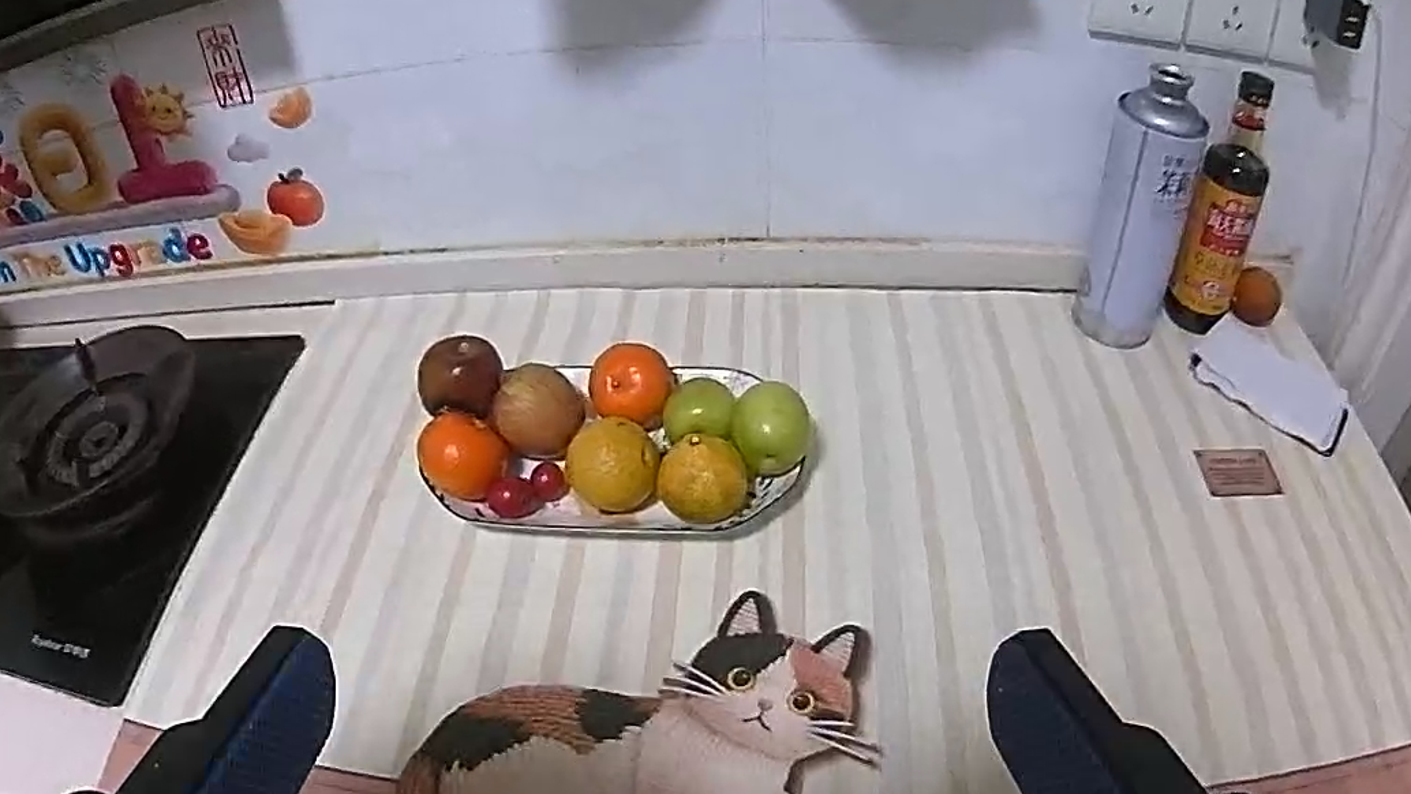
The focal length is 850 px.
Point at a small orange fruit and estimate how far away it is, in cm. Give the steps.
Location: (629, 381)
Opposite edges: (591, 372), (670, 393)
Apparent span = sqrt((670 - 591)^2 + (393 - 372)^2) = 82 px
Physical span: about 6.0 cm
Depth = focal length * physical span / apparent span = 850 * 6.0 / 82 = 62.2 cm
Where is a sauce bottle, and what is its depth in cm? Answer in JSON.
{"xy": [1235, 178], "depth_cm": 57.2}
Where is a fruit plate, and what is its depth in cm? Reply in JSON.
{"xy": [561, 517], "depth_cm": 57.9}
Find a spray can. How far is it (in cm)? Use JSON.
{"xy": [1159, 135], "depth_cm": 54.0}
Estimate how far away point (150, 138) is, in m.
0.708
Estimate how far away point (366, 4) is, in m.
0.614
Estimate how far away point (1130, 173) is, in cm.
57.5
